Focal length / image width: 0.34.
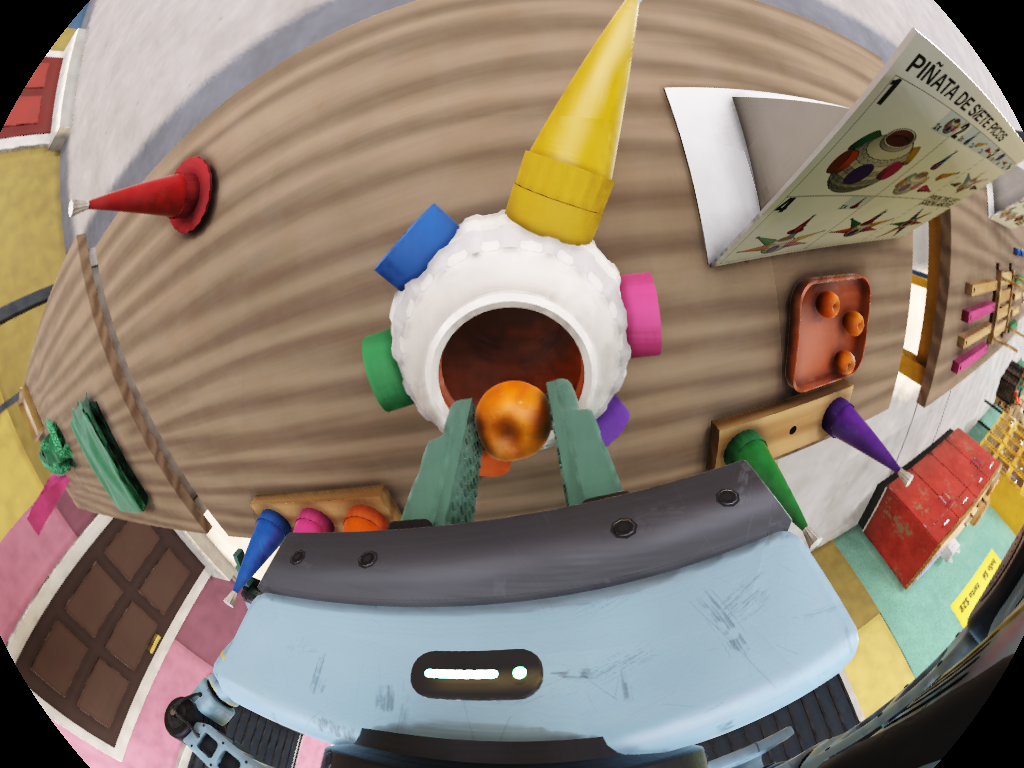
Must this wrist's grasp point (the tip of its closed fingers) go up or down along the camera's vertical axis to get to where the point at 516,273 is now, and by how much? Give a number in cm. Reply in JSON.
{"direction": "up", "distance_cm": 6.9}

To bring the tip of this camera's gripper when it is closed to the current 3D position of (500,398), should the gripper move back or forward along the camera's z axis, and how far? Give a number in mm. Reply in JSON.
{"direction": "back", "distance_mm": 21}

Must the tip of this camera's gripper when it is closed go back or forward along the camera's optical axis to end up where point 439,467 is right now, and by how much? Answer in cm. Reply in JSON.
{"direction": "back", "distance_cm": 4.6}

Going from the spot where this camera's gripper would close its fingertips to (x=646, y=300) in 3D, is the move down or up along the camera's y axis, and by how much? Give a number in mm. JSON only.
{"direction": "up", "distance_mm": 64}

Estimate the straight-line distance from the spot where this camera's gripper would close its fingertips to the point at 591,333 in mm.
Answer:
67

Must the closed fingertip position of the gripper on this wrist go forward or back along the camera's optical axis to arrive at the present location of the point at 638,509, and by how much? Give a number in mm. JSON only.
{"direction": "back", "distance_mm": 95}

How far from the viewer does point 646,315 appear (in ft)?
0.67

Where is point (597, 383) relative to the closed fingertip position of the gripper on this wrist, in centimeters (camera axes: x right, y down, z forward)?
(5.0, -1.1, 4.8)

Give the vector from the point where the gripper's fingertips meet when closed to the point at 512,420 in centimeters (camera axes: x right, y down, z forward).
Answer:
(-0.1, 0.3, -2.2)

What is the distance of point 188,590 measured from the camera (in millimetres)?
1550

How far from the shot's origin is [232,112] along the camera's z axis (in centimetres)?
21.2

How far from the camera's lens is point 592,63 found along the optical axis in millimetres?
131

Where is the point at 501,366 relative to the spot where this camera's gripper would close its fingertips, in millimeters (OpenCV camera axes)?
(-11, -28, 187)

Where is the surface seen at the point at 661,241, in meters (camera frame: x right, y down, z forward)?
(0.146, -0.139, 0.295)

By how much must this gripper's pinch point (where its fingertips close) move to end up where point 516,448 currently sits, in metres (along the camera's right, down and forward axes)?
(0.001, 0.014, -0.018)

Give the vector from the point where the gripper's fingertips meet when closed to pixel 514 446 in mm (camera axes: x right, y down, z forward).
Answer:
(0, 14, -17)

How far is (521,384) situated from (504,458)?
3.1cm

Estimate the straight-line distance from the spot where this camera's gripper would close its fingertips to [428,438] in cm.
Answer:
26.2

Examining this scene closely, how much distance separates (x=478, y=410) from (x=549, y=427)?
0.097ft
